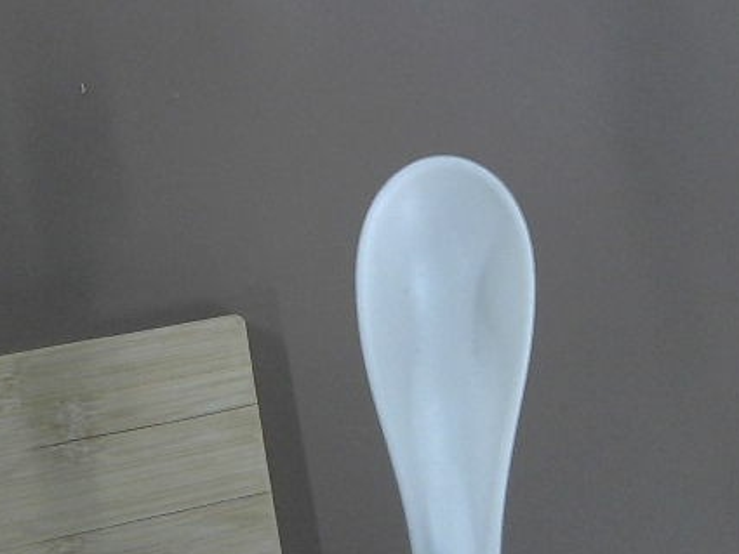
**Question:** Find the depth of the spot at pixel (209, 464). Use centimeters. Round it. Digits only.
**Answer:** 29

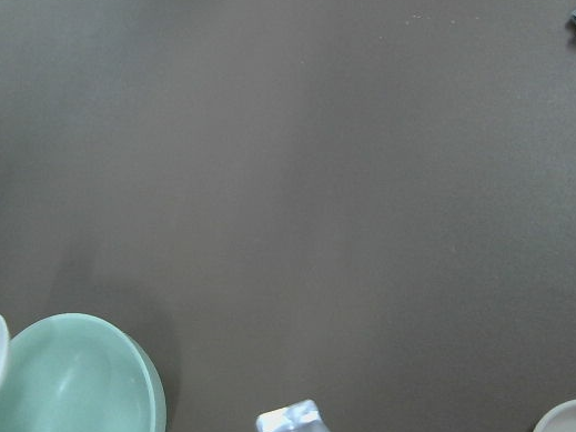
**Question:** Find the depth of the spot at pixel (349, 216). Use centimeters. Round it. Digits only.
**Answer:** 36

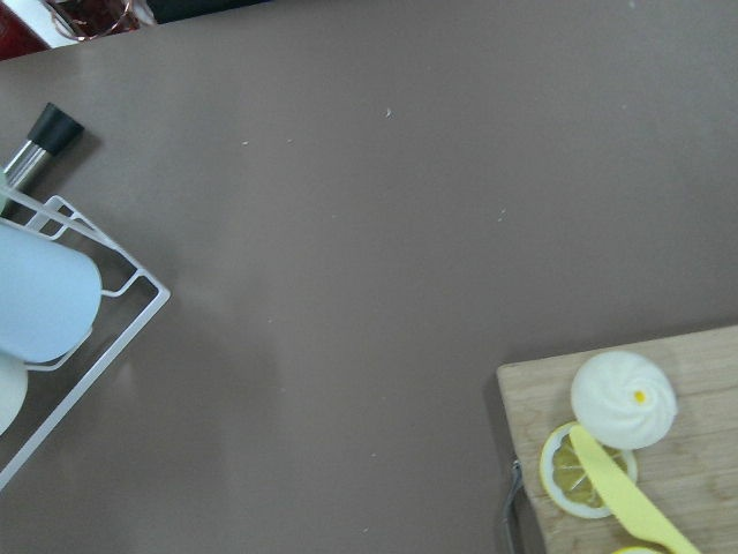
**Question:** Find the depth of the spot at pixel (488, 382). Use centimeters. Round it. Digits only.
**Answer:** 37

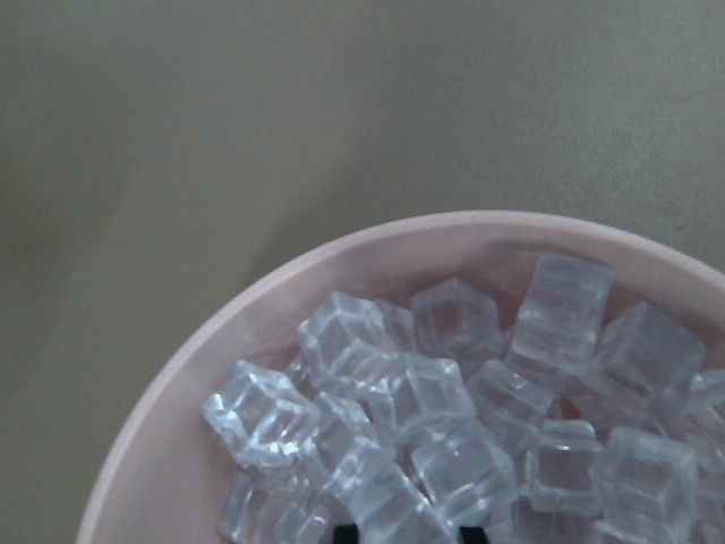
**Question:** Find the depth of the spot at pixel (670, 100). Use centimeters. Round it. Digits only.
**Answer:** 24

